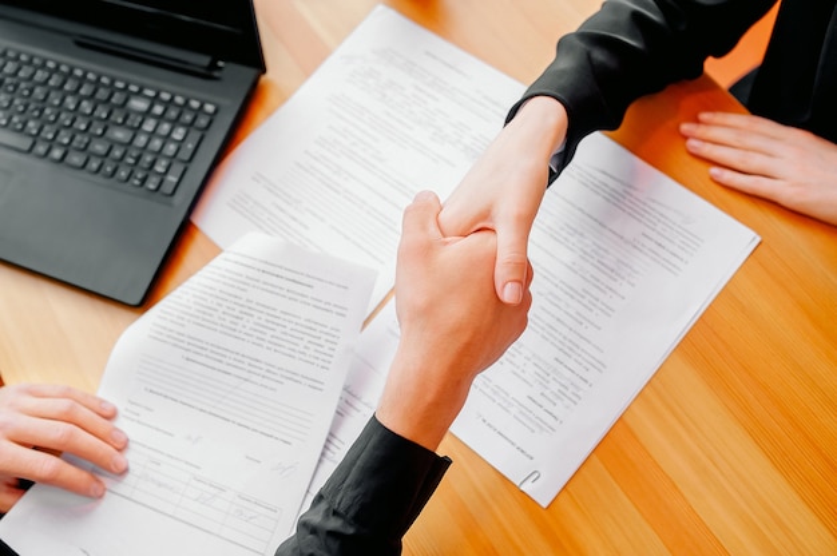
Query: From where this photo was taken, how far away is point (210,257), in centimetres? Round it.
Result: 77 cm from the camera.
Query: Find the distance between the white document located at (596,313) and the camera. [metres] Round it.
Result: It's roughly 0.73 m from the lens.
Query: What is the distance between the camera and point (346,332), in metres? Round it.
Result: Close to 0.73 m.
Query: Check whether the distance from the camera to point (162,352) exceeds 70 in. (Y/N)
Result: N
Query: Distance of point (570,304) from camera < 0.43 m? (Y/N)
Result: N
